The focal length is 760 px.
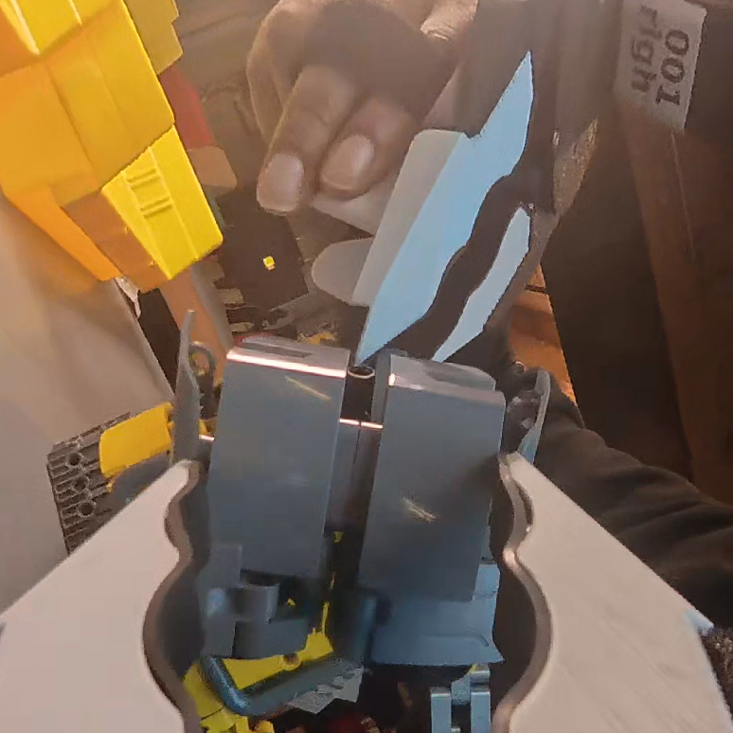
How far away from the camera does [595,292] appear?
4.460m

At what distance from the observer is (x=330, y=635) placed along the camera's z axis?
16.2 cm

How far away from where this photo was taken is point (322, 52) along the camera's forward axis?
0.234 meters

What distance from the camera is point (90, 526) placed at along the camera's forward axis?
0.274 meters

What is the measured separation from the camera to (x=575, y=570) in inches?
3.94

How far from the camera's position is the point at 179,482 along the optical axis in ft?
0.415

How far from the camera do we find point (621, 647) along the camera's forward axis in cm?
8.5

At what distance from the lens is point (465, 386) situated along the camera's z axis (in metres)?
0.153
